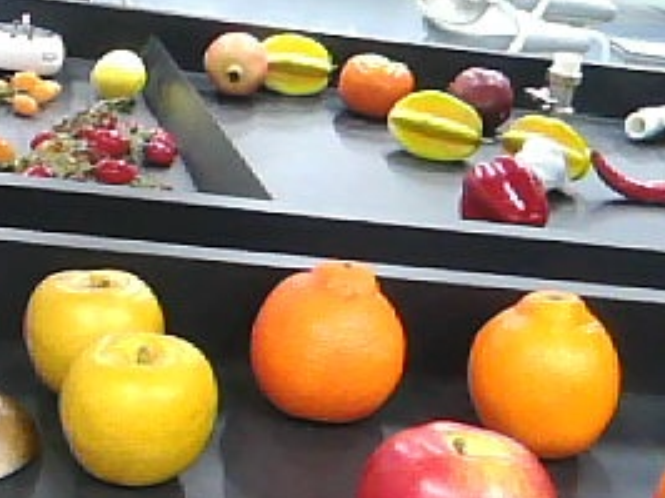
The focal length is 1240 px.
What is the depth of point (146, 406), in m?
0.678
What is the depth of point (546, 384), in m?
0.768
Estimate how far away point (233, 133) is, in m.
1.413
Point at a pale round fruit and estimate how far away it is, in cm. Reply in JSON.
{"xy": [138, 401], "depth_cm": 67.7}
